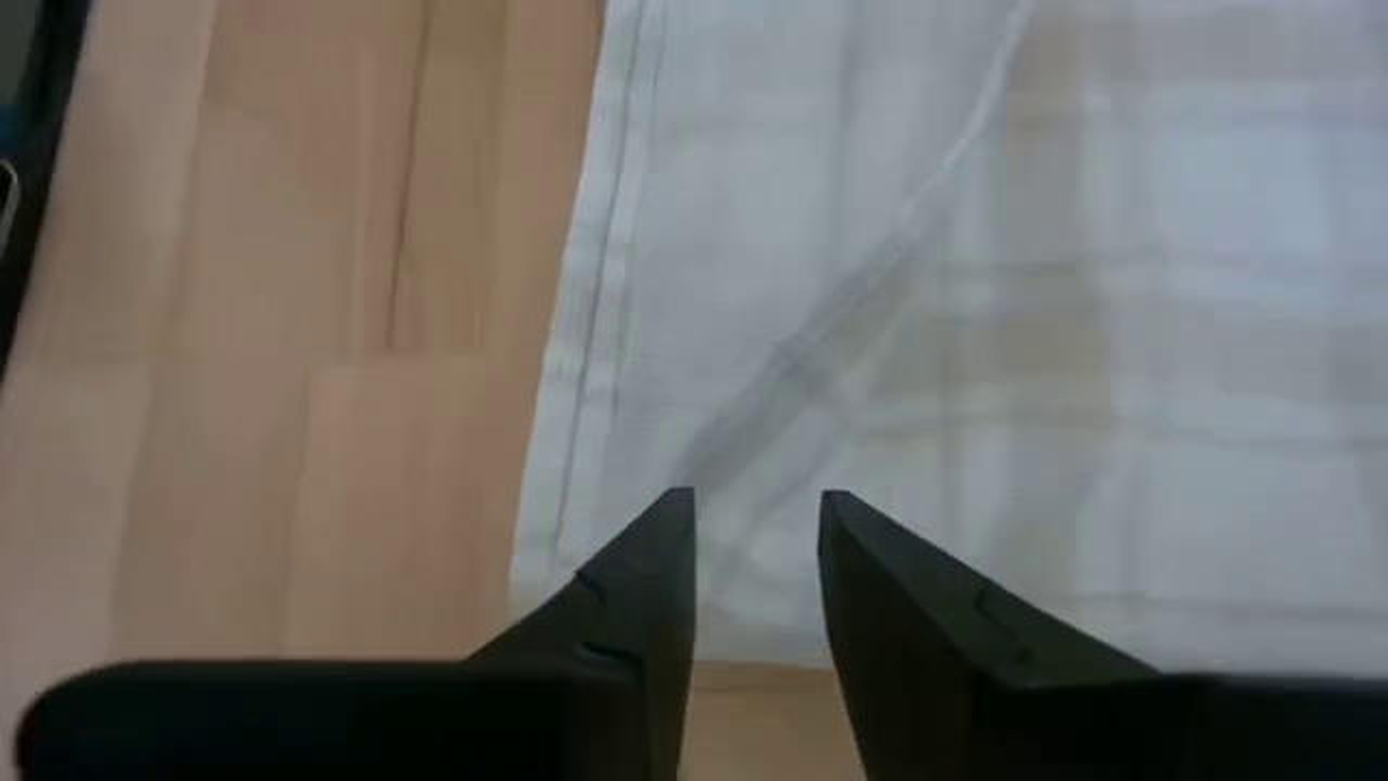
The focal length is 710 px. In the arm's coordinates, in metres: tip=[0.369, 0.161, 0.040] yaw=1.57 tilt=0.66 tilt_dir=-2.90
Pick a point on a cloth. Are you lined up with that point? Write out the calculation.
Cloth: at (977, 272)
Where the gripper would land if it went straight down: (786, 536)
Offset right in the image ≈ 0.046 m
Offset up in the image ≈ 0.059 m
Image right, in the arm's axes = (cos(yaw), sin(yaw)) = (cos(1.57), sin(1.57)) = (0.001, 1.000)
Image up, in the arm's axes = (-sin(yaw), cos(yaw)) = (-1.000, 0.001)
Move = offset right * image right + offset up * image up = 0.046 * (0.001, 1.000) + 0.059 * (-1.000, 0.001) = (-0.059, 0.046) m
New position = tip + move = (0.369, 0.161) + (-0.059, 0.046) = (0.310, 0.207) m
Distance to move = sqrt((-0.059)^2 + 0.046^2) = 0.075 m
Lined up (within 0.02 m)? 0.075 >= 0.02, so no
